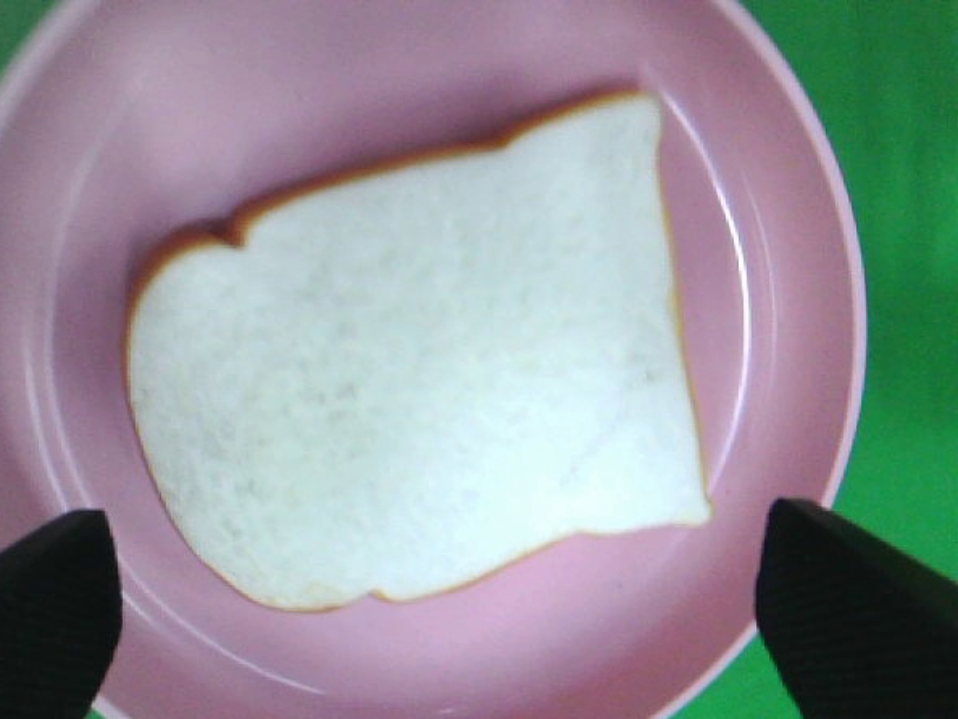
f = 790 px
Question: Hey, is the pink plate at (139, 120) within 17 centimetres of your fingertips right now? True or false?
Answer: True

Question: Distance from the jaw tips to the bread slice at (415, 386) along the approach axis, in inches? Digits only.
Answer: 2.7

